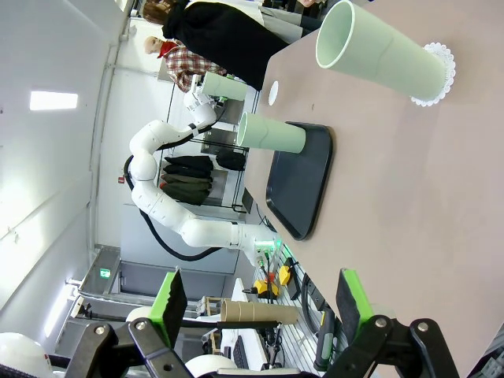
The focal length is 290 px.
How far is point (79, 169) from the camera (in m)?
3.46
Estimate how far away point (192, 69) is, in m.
2.21
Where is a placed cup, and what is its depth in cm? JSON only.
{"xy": [260, 131], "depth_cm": 65.0}
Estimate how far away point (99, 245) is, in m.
4.64
